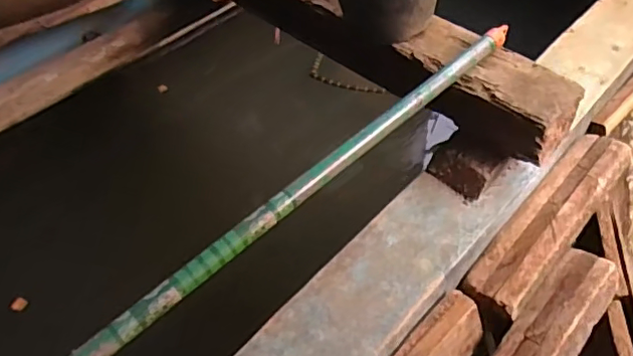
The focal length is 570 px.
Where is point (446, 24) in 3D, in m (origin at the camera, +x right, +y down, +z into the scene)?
(0.175, -0.205, 0.728)

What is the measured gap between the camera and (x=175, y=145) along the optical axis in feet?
4.687

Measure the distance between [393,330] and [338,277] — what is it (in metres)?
0.086

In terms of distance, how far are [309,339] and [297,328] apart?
1.8cm

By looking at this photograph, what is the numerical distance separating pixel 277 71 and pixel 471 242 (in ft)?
3.657

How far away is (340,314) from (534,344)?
0.227 m

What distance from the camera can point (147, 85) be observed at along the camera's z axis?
139.2 cm

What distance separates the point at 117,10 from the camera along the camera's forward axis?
1047 mm

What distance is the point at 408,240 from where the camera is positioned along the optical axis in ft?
2.310

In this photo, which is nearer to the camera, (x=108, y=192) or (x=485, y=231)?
(x=485, y=231)

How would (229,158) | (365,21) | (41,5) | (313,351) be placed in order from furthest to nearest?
(229,158), (41,5), (365,21), (313,351)

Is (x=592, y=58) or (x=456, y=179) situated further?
(x=592, y=58)

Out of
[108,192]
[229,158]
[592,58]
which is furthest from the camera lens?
[229,158]

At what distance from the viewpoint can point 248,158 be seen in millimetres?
1559

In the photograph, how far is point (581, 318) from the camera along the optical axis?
65.6 centimetres

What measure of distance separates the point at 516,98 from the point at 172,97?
1015 millimetres

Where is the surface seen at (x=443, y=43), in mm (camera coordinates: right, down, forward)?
(167, -175, 711)

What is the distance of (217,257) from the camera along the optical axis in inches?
20.84

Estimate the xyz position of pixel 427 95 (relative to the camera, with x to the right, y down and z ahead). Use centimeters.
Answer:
(12.7, -9.4, 62.6)

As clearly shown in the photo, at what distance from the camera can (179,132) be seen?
4.781ft

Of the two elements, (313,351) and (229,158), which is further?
(229,158)

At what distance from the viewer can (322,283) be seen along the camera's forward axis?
0.678 meters

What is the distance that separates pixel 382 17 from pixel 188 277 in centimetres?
38.6
